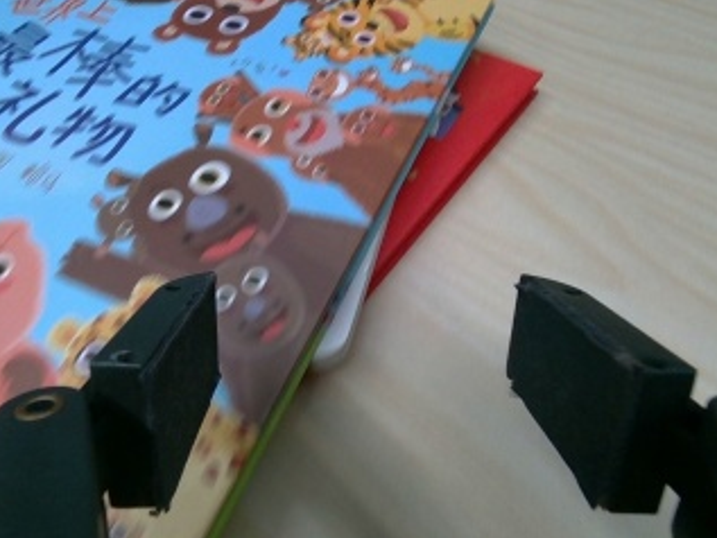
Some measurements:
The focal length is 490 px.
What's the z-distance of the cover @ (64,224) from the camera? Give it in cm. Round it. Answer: The depth of the cover @ (64,224) is 13cm.
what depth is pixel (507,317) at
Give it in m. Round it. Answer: Pixel (507,317) appears at a camera distance of 0.16m.
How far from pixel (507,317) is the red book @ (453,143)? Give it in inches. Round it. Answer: The distance of the red book @ (453,143) from pixel (507,317) is about 3in.
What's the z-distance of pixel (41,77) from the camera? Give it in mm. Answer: In camera coordinates, pixel (41,77) has a depth of 173mm.
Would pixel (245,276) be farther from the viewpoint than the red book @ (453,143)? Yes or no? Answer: no
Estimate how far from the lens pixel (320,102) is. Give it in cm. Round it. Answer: Pixel (320,102) lies at roughly 17cm from the camera.
